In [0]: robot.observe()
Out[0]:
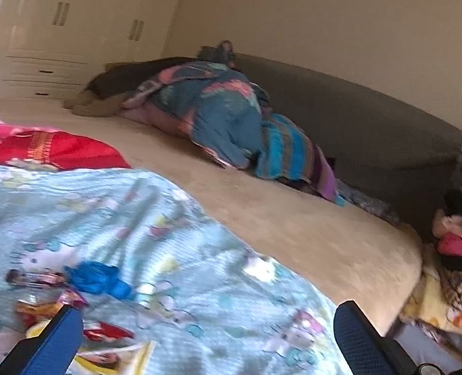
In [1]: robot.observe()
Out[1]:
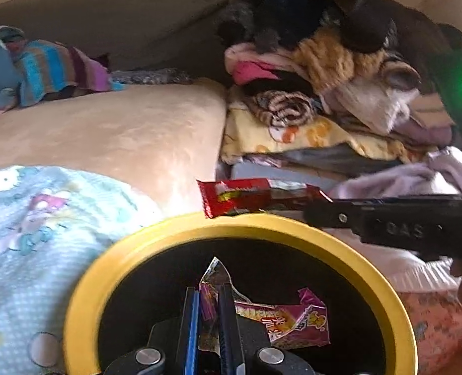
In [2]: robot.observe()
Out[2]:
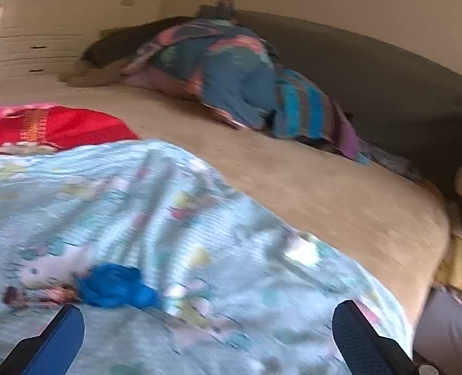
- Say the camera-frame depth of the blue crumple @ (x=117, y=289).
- I'd estimate 0.25 m.
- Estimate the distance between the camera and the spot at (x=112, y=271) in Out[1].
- It's about 0.23 m away.
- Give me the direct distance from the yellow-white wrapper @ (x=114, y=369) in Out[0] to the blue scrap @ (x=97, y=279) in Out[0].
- Estimated: 0.13 m.
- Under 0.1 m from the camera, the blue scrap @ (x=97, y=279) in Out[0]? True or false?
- false
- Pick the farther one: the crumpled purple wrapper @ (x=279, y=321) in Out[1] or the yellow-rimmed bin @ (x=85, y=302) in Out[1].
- Farther: the yellow-rimmed bin
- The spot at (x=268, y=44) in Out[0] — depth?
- I'd estimate 2.22 m.
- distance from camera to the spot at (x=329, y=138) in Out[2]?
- The depth is 1.08 m.
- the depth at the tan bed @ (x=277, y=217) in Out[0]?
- 0.83 m.
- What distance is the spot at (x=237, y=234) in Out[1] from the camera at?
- The camera is 0.32 m from the spot at (x=237, y=234) in Out[1].
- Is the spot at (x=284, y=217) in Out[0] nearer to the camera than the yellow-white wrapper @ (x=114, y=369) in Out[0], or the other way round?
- Going with the yellow-white wrapper @ (x=114, y=369) in Out[0].
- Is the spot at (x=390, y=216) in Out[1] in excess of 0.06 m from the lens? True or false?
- true
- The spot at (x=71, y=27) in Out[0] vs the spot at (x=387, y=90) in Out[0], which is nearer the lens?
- Should be the spot at (x=387, y=90) in Out[0].
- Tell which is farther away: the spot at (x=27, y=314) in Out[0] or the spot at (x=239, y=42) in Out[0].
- The spot at (x=239, y=42) in Out[0] is further away.
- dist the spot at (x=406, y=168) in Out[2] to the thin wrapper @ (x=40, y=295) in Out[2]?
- 1.40 m or so.
